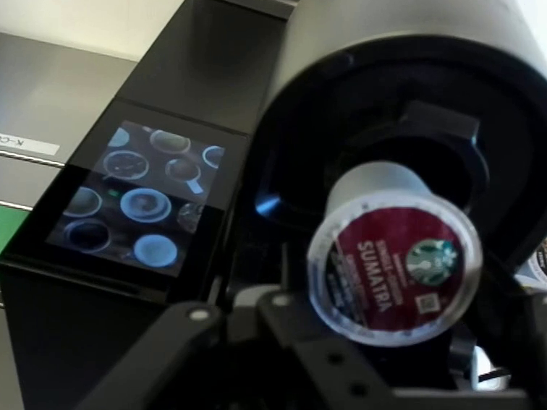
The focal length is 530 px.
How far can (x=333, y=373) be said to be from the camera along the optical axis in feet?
0.298

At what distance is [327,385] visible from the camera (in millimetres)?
87

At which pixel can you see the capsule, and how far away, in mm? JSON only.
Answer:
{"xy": [394, 272], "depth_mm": 144}

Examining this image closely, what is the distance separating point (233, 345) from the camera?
115mm

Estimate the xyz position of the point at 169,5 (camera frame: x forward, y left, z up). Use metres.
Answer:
(0.468, 0.090, 0.173)

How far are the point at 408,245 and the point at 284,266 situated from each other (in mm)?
34

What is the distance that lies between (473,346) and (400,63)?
0.393 ft

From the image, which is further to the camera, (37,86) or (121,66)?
(121,66)

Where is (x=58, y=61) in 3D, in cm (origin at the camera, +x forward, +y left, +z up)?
(48.7, 19.3, 13.0)

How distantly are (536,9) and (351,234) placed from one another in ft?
1.251

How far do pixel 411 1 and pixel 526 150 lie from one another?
0.066 metres

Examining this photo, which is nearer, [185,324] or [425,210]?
[185,324]

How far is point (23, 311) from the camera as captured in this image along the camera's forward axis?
22.3cm

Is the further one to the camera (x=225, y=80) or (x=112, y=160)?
(x=225, y=80)

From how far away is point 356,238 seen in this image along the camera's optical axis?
0.465 feet

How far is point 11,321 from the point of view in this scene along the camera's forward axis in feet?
0.751

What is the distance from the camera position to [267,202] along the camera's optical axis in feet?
0.706

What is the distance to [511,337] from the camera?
12.8cm
